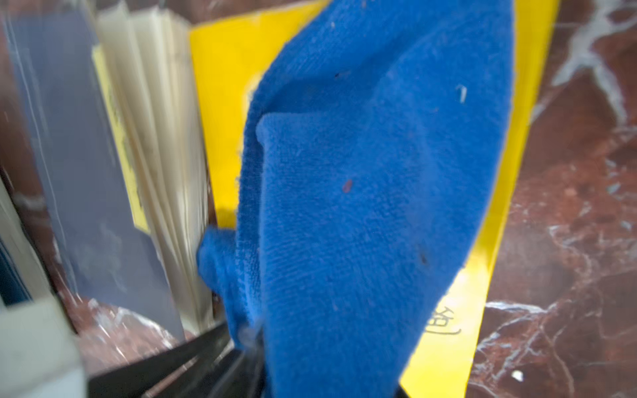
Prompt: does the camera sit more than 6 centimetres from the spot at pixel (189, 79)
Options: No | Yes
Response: Yes

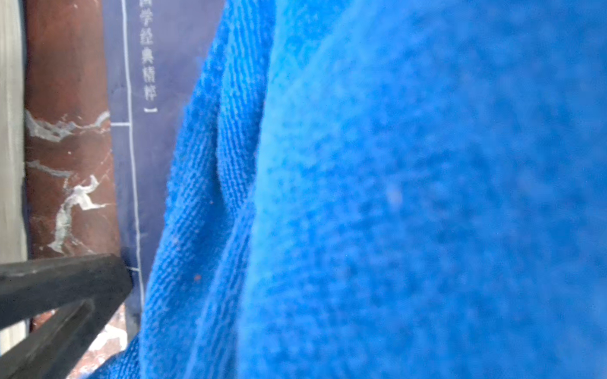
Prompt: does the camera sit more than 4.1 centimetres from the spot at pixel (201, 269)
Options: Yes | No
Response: Yes

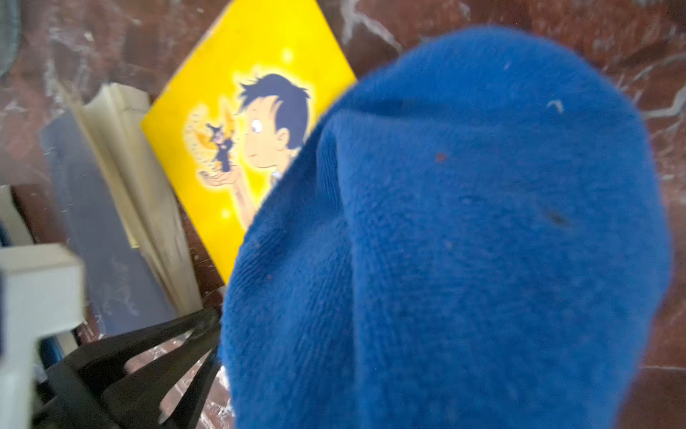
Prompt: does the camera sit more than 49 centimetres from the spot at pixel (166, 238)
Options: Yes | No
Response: No

